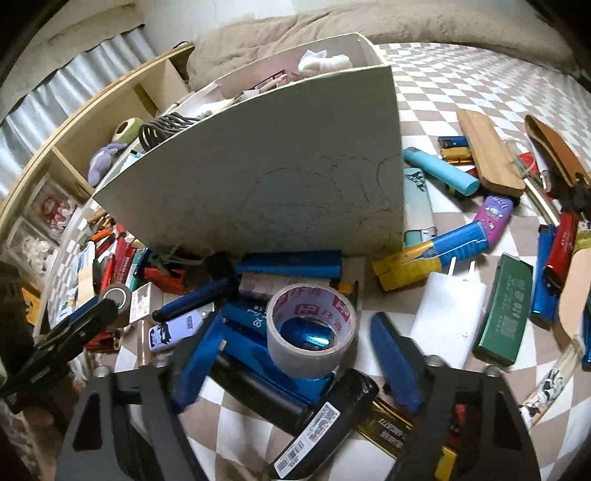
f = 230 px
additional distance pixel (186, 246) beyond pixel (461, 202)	1.8 in
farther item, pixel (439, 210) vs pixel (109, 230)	pixel (109, 230)
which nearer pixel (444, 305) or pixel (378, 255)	pixel (444, 305)
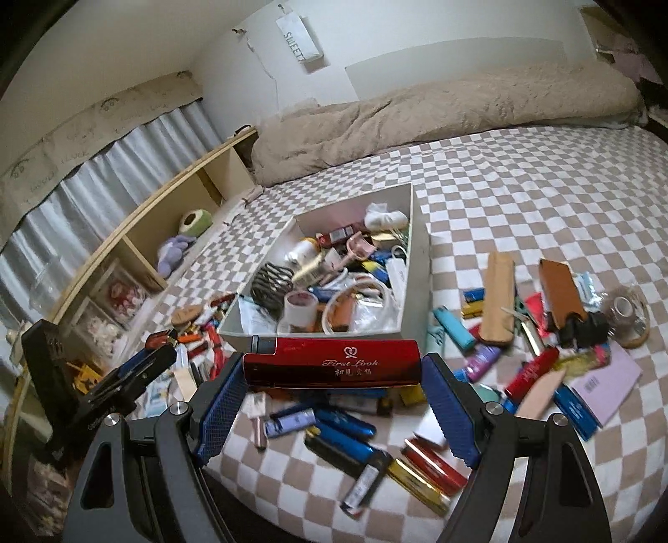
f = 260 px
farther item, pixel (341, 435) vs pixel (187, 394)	pixel (187, 394)
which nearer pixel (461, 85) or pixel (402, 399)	pixel (402, 399)
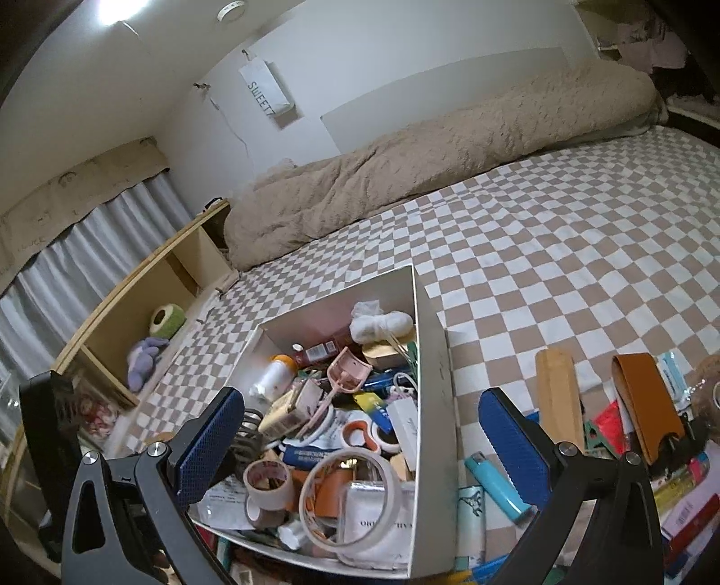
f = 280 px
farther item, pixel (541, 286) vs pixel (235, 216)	pixel (235, 216)
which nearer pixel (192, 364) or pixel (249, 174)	pixel (192, 364)
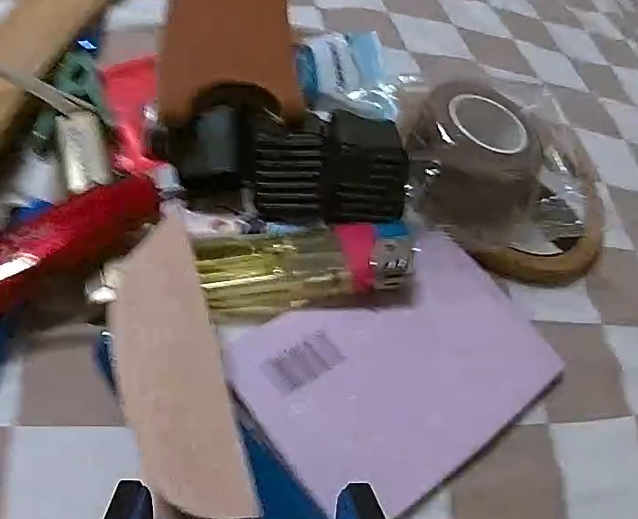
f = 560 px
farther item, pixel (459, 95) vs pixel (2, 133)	pixel (459, 95)
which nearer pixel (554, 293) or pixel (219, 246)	pixel (219, 246)
